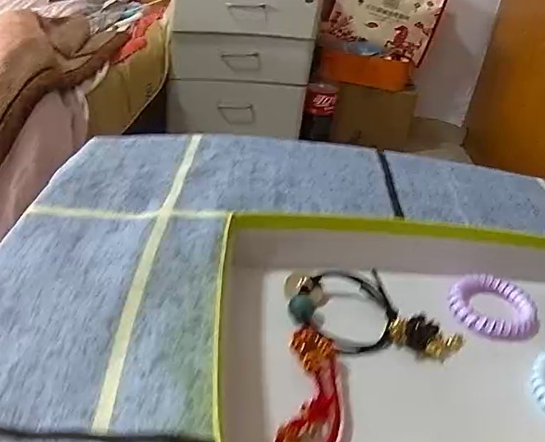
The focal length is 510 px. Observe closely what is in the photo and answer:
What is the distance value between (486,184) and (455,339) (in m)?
0.209

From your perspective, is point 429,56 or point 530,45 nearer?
point 530,45

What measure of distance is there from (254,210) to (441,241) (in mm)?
123

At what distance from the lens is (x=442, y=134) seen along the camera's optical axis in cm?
184.3

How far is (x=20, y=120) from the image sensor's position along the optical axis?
25.01 inches

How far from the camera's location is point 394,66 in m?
1.544

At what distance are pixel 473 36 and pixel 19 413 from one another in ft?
6.028

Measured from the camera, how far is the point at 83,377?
20.7cm

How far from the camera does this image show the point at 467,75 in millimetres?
1734

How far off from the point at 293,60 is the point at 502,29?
75.2 centimetres

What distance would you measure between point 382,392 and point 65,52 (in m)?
1.138

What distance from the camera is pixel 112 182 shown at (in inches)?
14.02

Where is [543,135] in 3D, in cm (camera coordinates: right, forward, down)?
(66.8, 115.4, -25.1)

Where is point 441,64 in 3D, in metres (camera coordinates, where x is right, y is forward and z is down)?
(0.575, 1.723, -0.598)

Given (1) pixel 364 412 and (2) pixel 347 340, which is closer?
(1) pixel 364 412

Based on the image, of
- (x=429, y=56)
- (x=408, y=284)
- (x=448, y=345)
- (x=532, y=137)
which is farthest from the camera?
(x=429, y=56)

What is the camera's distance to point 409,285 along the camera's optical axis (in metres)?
0.275

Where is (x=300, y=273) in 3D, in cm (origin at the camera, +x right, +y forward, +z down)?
(1.5, 26.2, 2.7)

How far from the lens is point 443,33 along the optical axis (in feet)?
5.454

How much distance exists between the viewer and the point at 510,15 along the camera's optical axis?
4.754ft

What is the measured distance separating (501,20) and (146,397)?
1737mm

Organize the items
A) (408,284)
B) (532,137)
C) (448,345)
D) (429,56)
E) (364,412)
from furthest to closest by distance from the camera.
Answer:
(429,56) > (532,137) > (408,284) > (448,345) > (364,412)

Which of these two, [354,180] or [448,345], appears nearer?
[448,345]
